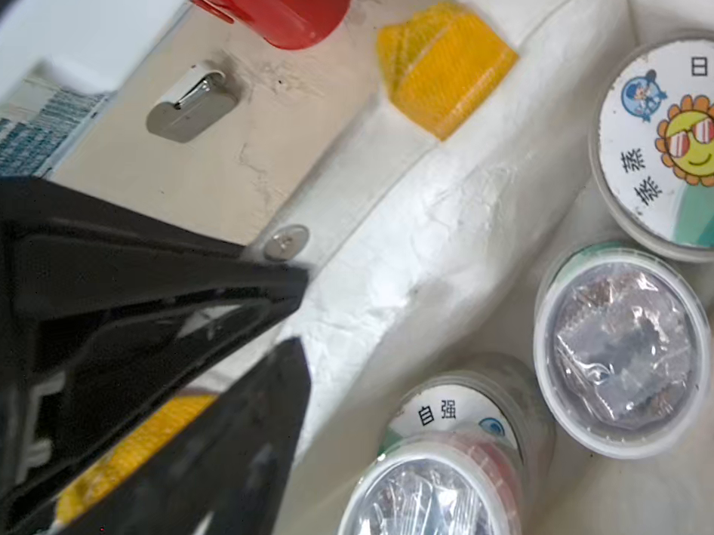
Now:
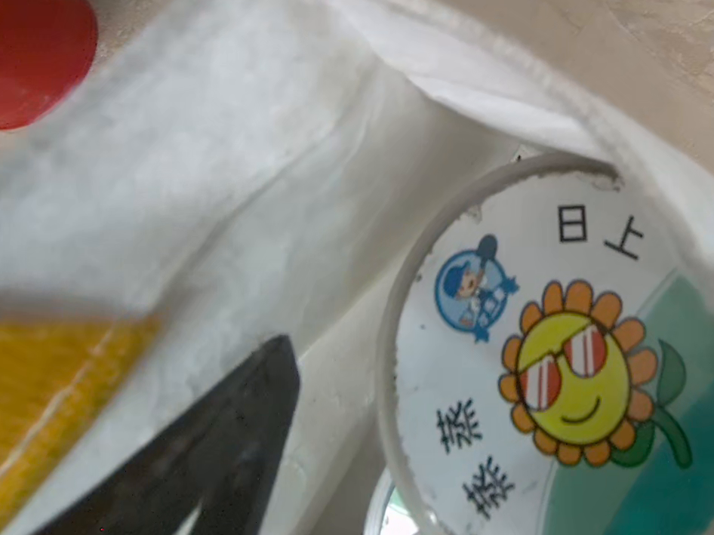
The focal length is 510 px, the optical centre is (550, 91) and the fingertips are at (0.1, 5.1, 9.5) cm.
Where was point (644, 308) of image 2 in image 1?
out of view
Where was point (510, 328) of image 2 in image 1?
[662, 116]
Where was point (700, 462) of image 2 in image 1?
out of view
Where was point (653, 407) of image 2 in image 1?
out of view
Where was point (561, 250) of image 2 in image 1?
[692, 79]
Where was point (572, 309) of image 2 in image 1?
[697, 109]
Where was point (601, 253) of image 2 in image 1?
out of view
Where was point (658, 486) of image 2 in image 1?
out of view
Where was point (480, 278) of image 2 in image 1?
[646, 91]
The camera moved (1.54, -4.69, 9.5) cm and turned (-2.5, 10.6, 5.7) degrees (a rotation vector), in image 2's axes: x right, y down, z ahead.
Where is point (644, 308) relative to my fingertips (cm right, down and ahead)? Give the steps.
In image 1: out of view, so can't triangulate
Depth by eye ≈ 10.7 cm
Right of the camera ≈ 2.0 cm
Down from the camera ≈ 4.2 cm
Offset = (right, down, depth) − fingertips = (2.0, 4.2, 10.7) − (0.1, 5.1, 9.5) = (1.9, -0.9, 1.2) cm
Would the fingertips close on that exact spot? maybe
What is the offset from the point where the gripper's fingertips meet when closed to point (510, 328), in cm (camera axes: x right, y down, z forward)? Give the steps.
In image 1: (662, 116)
Lens distortion: small
Corrected for the turn = (662, 116) rotated by (2.5, -10.6, -5.7) degrees = (567, 87)
Parallax in y = 87 − 328 = -241 px
Pixels from centre = 87 − 91 = -4 px
Depth = (focal length × move down − pixels from centre × move ahead) ÷ parallax = (510 × (-4.69) − (-4) × 9.5) ÷ (-241) = (-2391.9 − (-38)) ÷ (-241) = -2353.9 ÷ (-241) = 9.8 cm
Right of the camera ≈ -0.8 cm
Down from the camera ≈ 4.2 cm
Offset = (right, down, depth) − fingertips = (-0.8, 4.2, 9.8) − (0.1, 5.1, 9.5) = (-0.9, -0.9, 0.3) cm
Would the fingertips close on that exact spot? maybe
